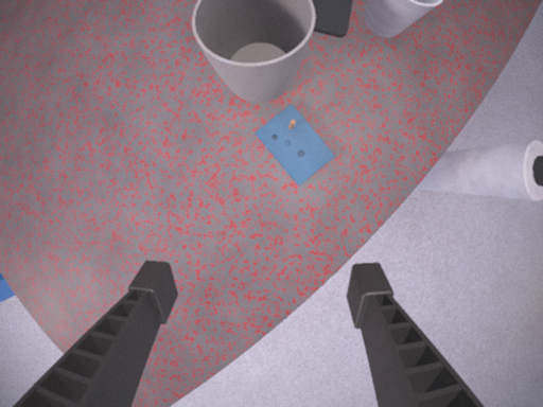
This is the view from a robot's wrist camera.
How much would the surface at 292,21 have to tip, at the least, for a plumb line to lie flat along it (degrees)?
3
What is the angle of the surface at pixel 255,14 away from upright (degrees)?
4
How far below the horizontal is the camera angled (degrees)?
85
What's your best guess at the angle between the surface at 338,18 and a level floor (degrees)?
0
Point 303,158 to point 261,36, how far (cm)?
14.0
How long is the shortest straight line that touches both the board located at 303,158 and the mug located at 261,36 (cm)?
1.4
